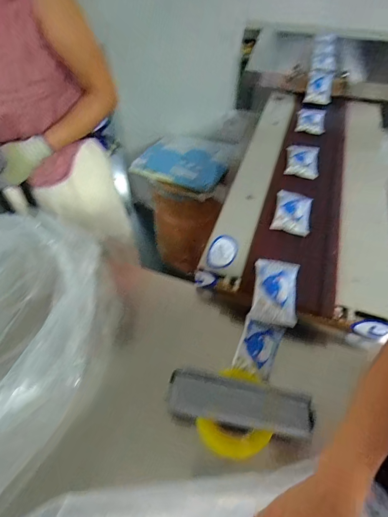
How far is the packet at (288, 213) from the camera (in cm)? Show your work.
Edges: (297, 193), (288, 234)
Real size ≈ 10.9 cm
Apparent size = sqrt((297 - 288)^2 + (234 - 193)^2) = 42 px
Focal length ≈ 290 px
Distance = focal length * real size / apparent size = 290 * 10.9 / 42 = 75.3 cm
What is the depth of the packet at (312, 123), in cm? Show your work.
Edges: (294, 129), (324, 129)
Real size ≈ 10.9 cm
Apparent size = 324 - 294 = 30 px
Distance = focal length * real size / apparent size = 290 * 10.9 / 30 = 105.4 cm
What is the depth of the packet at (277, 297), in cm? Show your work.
Edges: (274, 260), (275, 325)
Real size ≈ 13.7 cm
Apparent size = sqrt((275 - 274)^2 + (325 - 260)^2) = 65 px
Distance = focal length * real size / apparent size = 290 * 13.7 / 65 = 61.1 cm
